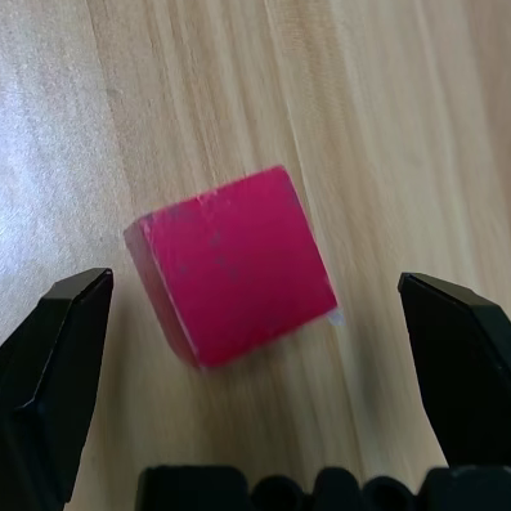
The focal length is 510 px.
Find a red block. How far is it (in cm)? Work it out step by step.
Location: (227, 260)
Endpoints: (202, 195), (262, 344)
Size in the image = √((262 - 202)² + (344 - 195)²) = 161 px
Physical size ≈ 3.6 cm
Distance = focal length × physical size / size in the image = 510 × 3.6 / 161 = 11.4 cm
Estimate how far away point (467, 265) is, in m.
0.183
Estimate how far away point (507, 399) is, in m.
0.084
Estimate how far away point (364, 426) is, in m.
0.170
